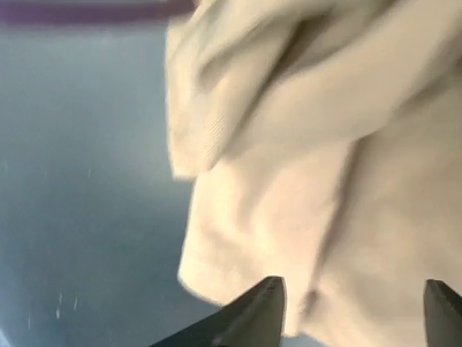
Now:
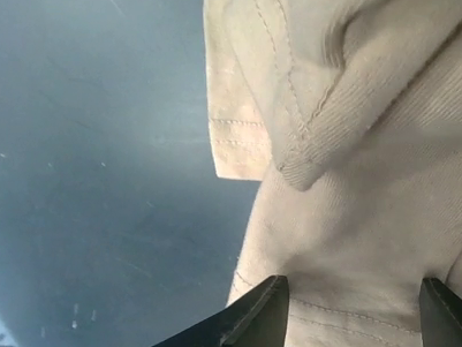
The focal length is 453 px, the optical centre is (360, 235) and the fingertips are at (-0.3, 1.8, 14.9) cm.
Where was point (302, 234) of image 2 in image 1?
[219, 211]
